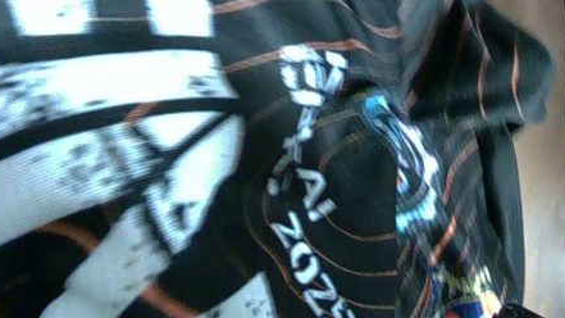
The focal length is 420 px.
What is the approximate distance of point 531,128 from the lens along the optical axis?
1.169 ft

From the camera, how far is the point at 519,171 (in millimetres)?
327

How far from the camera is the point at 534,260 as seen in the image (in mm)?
345

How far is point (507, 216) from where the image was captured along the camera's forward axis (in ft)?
0.973
